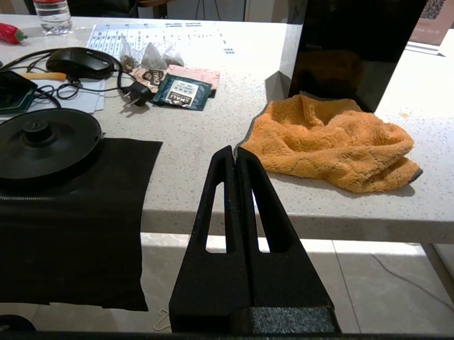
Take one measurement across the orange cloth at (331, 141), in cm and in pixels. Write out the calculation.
True span ≈ 18.7 cm
Opposite edges: (253, 121), (414, 162)
Span in the image = √((414 − 253)² + (162 − 121)²) = 166 px
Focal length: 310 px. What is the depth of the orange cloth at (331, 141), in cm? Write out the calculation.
Distance = focal length × true span ÷ span in the image = 310 × 18.7 ÷ 166 = 34.9 cm
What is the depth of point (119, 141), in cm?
38.2
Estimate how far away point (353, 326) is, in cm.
107.4
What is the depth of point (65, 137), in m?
0.359
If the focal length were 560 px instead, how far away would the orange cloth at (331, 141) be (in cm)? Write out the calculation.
Distance = focal length × true span ÷ span in the image = 560 × 18.7 ÷ 166 = 63.1 cm
